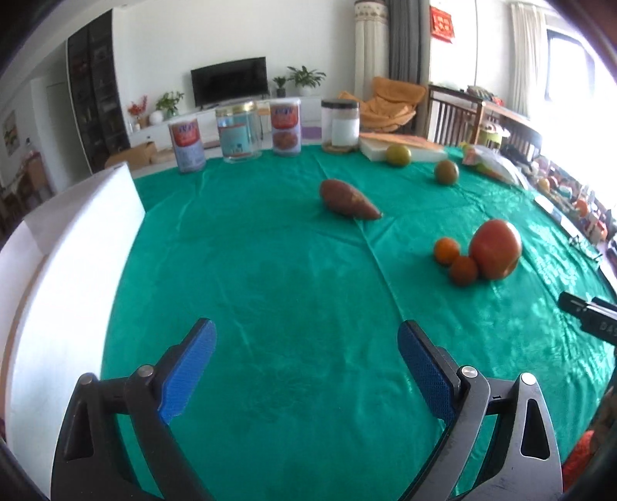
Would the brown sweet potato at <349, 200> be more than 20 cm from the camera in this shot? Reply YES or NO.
YES

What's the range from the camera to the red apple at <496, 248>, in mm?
around 180 mm

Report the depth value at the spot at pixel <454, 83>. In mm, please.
around 1688 mm

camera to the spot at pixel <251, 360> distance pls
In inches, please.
around 6.6 in

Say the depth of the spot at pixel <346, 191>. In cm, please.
around 28.1 cm

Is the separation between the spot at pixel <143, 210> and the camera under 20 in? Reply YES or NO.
YES

